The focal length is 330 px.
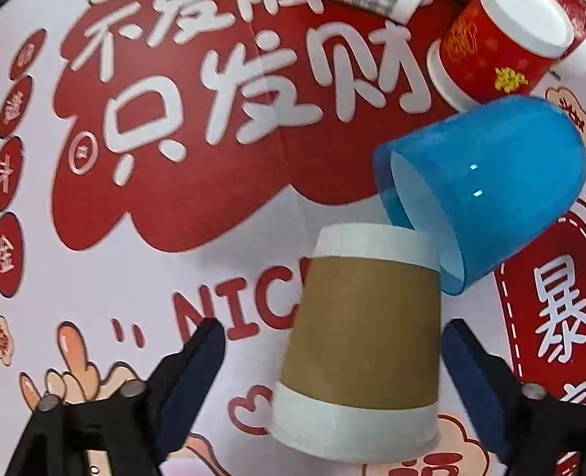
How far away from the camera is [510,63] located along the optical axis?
11.9cm

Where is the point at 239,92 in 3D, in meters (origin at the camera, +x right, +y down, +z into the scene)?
(-0.034, -0.088, 0.182)

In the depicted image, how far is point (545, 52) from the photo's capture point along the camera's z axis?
10.2 cm

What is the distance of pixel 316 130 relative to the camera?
0.577 feet

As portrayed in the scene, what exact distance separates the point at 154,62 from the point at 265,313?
184 millimetres

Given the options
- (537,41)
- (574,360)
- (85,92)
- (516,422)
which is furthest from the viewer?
(85,92)

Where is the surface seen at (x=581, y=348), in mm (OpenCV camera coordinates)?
(195, 77, 148)

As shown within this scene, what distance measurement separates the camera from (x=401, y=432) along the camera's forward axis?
0.091 meters

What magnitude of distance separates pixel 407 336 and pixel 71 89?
279mm

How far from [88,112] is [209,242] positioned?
14.1 cm

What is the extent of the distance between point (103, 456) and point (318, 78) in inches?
11.40

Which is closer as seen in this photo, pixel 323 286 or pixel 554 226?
pixel 323 286

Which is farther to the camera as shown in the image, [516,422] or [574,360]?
[574,360]

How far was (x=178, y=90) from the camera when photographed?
0.186 metres

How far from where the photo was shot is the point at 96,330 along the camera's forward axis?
0.171 m

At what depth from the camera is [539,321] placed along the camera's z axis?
15.4 cm

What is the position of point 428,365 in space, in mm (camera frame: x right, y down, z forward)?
(47, 46, 102)

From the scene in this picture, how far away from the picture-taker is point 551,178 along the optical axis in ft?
0.359

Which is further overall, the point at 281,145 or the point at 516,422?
the point at 281,145

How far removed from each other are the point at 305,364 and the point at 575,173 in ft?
0.503

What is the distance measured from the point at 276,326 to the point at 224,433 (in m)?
0.073

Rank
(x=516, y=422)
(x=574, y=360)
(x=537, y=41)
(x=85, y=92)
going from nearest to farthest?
(x=516, y=422) < (x=537, y=41) < (x=574, y=360) < (x=85, y=92)

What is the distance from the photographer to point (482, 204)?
106mm
